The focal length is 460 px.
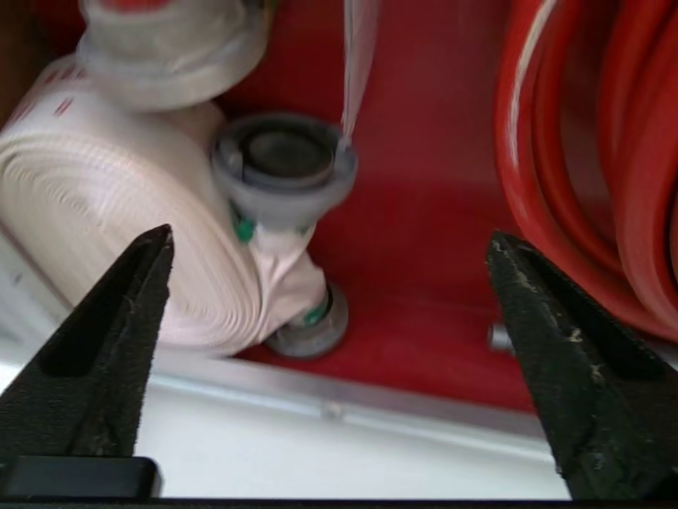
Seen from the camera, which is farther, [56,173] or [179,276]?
[179,276]

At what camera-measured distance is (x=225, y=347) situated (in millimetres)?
452

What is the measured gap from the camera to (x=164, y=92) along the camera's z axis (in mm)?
232

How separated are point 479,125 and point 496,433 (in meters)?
0.259

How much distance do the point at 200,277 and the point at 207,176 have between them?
0.303ft

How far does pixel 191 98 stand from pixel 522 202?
0.642 feet

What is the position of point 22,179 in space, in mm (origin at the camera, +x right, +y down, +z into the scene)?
(-212, -51, 289)

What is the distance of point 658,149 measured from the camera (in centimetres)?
20.7

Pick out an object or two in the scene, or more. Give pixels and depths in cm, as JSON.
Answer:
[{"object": "grey coupling", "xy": [283, 166], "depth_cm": 33.5}]

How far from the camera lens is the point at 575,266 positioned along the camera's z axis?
30.2 cm

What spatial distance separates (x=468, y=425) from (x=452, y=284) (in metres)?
0.163

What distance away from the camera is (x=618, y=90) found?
224mm

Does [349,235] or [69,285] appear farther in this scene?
[349,235]

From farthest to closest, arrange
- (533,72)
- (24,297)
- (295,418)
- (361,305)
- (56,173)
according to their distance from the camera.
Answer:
1. (361,305)
2. (295,418)
3. (24,297)
4. (56,173)
5. (533,72)

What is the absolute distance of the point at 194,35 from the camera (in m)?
0.227

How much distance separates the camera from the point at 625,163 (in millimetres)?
224

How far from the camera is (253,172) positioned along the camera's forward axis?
1.055 ft

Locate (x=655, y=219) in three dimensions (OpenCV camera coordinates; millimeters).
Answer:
(146, -16, 226)
